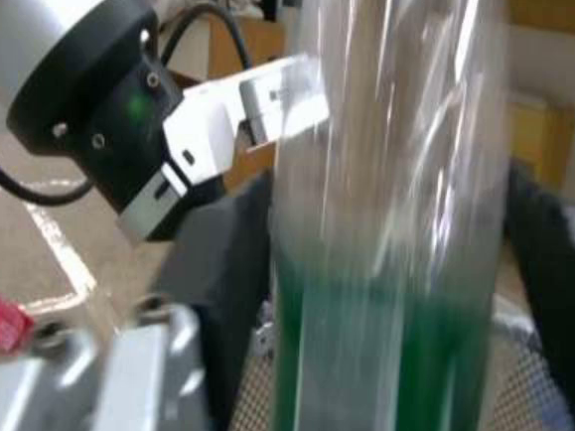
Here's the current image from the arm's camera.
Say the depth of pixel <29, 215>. 136 centimeters
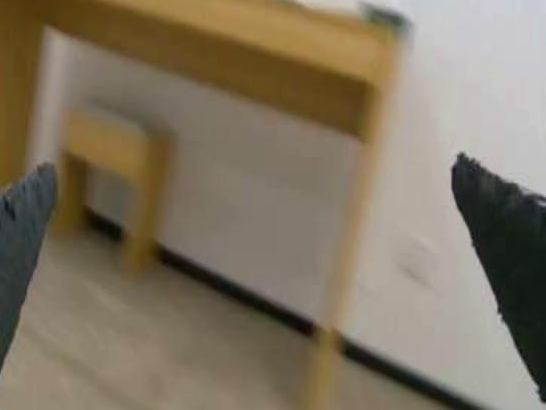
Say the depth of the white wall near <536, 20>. 154 centimeters
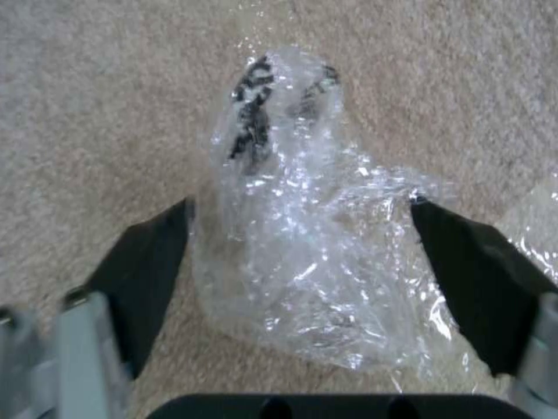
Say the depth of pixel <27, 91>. 15 centimeters
